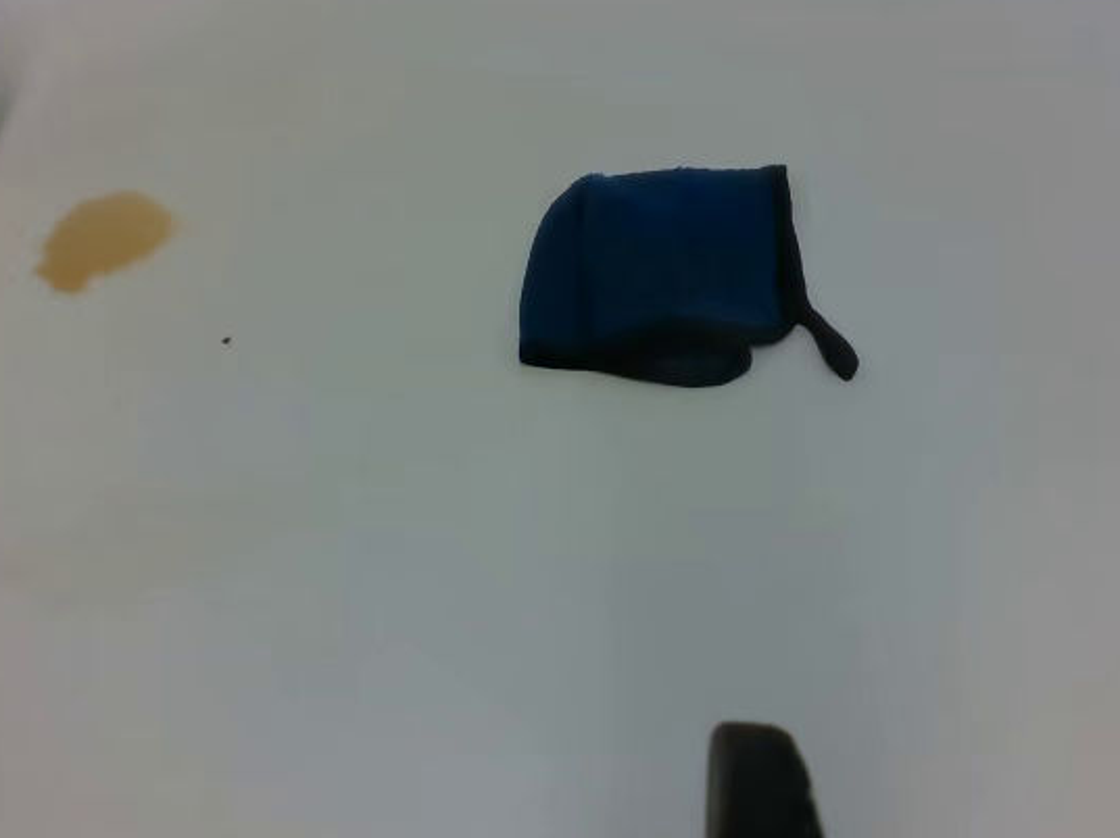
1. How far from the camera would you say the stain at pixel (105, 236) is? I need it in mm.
636 millimetres
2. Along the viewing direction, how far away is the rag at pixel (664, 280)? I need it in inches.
23.8 inches
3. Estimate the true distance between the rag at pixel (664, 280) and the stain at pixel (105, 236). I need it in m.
0.278 metres
